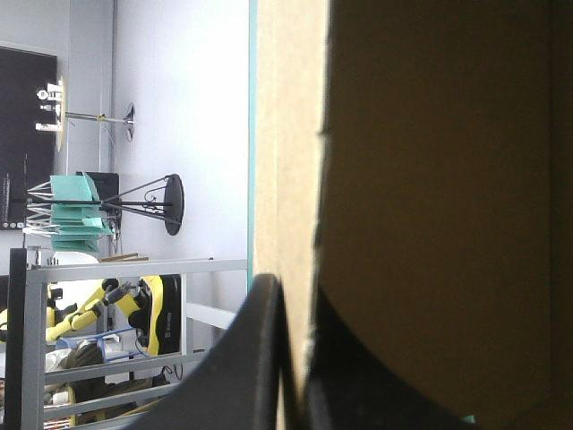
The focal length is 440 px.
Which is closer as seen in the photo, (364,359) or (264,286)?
(364,359)

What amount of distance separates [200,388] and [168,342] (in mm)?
3133

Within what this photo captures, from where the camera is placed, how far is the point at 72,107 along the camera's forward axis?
4.550 meters

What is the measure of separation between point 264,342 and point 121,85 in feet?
17.415

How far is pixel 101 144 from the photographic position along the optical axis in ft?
15.446

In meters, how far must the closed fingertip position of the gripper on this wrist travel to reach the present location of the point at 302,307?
0.035

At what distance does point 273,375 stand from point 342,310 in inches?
3.30

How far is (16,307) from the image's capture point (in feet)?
4.088

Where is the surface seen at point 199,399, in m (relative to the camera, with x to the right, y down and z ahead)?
(-0.012, 0.030, 0.066)

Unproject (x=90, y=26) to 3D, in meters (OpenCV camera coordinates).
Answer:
(-1.992, -1.730, 4.642)

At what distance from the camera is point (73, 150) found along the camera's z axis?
455.5cm

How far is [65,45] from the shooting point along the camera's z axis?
4.502m

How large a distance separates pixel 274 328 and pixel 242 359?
0.013 meters

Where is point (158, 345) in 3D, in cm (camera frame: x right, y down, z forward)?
(-81.1, 99.9, 291.7)

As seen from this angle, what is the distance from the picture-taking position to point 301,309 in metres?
0.087

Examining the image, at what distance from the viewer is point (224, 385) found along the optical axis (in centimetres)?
6.9

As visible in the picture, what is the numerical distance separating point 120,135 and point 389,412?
512.0 cm

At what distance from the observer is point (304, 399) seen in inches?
2.84

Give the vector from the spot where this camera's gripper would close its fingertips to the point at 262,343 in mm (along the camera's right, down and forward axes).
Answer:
(-5, -3, -37)

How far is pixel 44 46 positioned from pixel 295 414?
511.7cm

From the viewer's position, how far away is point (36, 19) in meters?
4.343
